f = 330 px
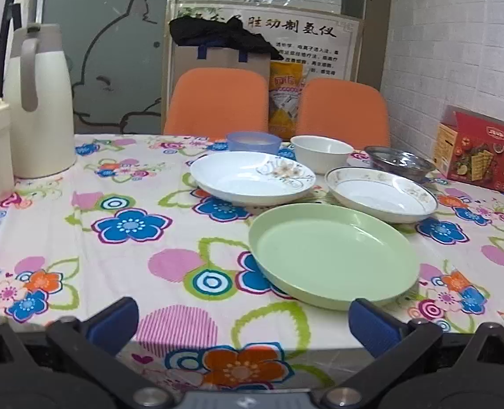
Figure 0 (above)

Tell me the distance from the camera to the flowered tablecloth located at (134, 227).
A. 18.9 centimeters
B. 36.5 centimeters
B
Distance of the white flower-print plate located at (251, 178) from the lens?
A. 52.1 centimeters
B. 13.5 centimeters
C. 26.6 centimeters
A
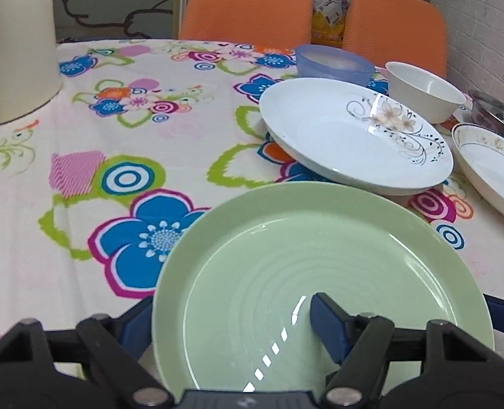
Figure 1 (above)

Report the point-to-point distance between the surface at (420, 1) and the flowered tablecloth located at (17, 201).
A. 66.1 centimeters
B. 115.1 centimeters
B
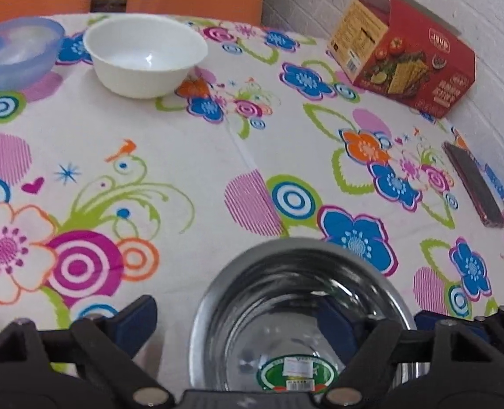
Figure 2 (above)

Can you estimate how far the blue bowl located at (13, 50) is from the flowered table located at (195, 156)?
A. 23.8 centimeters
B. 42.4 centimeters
A
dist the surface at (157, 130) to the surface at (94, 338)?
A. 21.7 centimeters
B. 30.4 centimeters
A
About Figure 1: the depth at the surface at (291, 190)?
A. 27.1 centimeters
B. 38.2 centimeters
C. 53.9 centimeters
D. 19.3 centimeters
D
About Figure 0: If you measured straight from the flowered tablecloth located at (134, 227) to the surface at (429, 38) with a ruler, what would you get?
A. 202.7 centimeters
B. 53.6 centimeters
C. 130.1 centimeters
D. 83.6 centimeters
C
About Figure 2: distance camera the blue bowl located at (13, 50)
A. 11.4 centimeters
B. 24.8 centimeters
B
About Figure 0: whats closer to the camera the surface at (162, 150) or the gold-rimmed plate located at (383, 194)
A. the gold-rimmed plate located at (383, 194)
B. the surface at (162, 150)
A
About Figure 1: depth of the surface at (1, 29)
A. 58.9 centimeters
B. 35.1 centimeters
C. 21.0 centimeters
C
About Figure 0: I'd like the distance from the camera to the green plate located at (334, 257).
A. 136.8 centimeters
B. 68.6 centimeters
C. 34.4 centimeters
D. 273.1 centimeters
C
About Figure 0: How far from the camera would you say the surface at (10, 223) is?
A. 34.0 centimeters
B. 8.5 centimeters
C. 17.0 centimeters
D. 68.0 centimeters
A
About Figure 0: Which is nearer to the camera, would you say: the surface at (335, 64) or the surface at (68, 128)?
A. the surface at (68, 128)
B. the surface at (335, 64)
A
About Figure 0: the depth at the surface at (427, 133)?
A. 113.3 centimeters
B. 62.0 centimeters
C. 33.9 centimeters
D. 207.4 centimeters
A
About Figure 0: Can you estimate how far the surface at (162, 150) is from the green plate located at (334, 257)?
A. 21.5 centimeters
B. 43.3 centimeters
B
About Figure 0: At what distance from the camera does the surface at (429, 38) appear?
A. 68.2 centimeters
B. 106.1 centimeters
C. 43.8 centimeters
B
